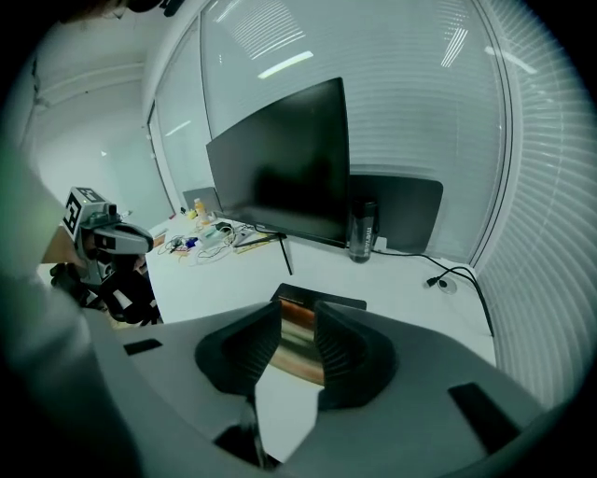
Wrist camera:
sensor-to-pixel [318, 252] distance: 20 inches
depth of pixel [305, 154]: 11 inches
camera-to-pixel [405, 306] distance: 11 inches
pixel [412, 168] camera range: 13 inches
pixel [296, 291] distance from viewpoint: 15 inches
